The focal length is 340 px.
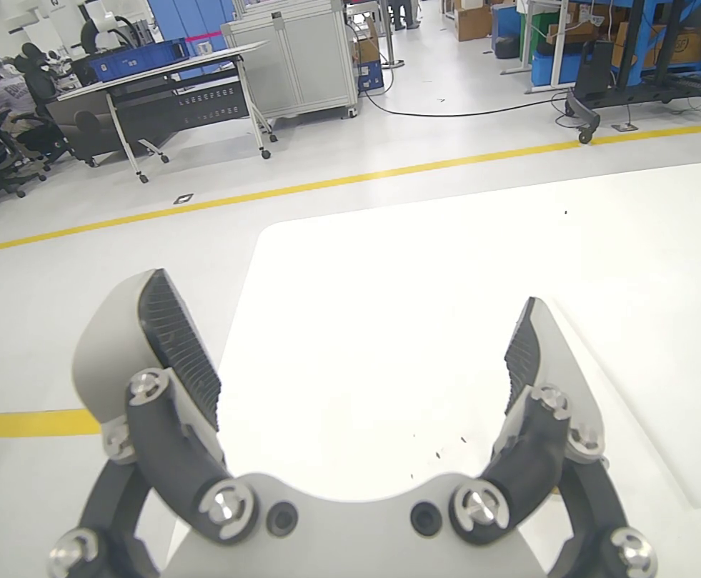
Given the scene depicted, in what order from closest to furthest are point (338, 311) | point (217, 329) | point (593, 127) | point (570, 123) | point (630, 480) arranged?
point (630, 480) → point (338, 311) → point (217, 329) → point (593, 127) → point (570, 123)

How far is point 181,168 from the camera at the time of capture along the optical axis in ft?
9.34

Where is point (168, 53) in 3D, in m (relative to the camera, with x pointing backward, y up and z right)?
(-2.338, 1.663, -1.294)

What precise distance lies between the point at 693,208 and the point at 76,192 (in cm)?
394.0

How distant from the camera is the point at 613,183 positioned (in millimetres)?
455

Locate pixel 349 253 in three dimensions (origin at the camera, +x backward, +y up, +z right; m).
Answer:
(-0.446, 0.046, -0.001)

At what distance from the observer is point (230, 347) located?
1.226 feet

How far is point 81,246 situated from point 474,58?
4.01 m

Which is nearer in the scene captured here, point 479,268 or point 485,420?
point 485,420

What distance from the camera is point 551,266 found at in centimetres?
37.0

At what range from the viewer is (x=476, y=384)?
0.965 feet

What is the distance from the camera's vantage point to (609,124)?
200.1cm

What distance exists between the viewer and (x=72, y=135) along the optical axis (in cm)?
319.2

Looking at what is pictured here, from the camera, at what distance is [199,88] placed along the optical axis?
2.65m

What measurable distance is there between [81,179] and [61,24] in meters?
1.41

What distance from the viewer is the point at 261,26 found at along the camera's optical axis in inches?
101.82

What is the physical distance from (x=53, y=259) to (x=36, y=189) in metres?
1.79

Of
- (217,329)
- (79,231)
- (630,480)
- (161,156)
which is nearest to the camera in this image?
(630,480)

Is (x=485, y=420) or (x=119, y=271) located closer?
(x=485, y=420)

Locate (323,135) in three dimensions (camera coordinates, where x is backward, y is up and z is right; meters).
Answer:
(-2.754, 1.251, -0.221)

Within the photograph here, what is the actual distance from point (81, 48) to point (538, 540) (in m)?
4.56

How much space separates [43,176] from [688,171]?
16.260 feet

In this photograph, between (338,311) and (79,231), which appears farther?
(79,231)
